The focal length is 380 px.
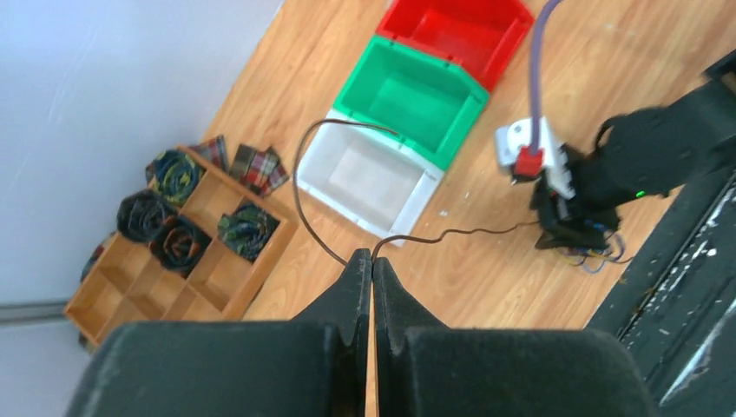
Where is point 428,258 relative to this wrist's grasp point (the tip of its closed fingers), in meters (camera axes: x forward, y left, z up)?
(0.387, -0.077, -0.047)

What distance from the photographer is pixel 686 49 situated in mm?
462

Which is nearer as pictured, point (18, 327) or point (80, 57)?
point (80, 57)

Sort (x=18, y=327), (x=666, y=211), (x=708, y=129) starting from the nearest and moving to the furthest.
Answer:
(x=708, y=129)
(x=666, y=211)
(x=18, y=327)

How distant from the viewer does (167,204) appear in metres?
0.614

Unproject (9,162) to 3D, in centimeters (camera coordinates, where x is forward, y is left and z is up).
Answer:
(50.6, 49.8, 6.8)

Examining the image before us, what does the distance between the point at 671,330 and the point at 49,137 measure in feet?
2.767

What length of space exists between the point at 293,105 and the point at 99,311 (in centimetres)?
49.3

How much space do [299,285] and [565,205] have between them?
41.2cm

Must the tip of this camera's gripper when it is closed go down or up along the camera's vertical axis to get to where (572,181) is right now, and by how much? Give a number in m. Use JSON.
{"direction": "up", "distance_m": 0.048}

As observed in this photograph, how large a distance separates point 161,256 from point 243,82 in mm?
350

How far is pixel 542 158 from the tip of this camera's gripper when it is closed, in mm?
232

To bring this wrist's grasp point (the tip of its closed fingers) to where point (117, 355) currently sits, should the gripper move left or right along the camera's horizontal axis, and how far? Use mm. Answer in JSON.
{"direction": "left", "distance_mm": 22}

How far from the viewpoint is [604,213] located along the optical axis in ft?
1.164

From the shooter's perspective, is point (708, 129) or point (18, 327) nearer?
point (708, 129)

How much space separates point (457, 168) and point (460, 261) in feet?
0.439

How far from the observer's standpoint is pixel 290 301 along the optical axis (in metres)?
0.602

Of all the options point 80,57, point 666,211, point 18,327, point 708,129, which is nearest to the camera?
point 708,129

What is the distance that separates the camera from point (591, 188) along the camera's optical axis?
0.334m

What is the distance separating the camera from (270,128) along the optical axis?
0.669m

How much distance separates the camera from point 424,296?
0.529 meters

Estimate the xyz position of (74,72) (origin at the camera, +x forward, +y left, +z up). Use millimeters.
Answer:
(507, 412, 191)

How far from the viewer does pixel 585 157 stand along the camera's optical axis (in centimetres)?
35.2

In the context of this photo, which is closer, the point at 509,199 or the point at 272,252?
the point at 509,199

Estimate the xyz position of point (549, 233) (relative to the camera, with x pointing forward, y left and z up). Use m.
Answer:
(0.355, -0.167, -0.020)

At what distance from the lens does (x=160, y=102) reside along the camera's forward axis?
24.54 inches

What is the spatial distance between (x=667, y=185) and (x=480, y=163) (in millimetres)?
292
